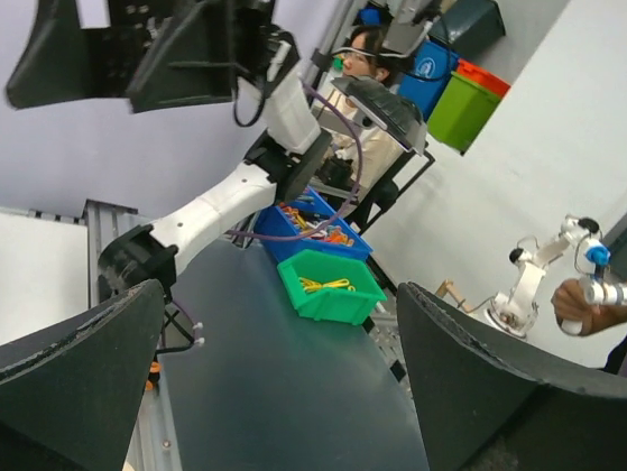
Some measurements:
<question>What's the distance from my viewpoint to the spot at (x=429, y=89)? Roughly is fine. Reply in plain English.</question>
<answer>Estimated at 112 inches.</answer>
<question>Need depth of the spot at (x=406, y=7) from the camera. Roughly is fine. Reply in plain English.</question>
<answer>It's 29 inches away.</answer>
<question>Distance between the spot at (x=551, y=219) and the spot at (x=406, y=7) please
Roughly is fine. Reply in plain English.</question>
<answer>I'd say 69 inches.</answer>
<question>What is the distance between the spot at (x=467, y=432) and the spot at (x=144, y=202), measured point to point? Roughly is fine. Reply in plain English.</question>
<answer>approx 33 inches</answer>
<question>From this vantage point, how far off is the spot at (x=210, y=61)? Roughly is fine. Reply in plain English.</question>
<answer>The camera is 11 inches from the spot at (x=210, y=61).</answer>
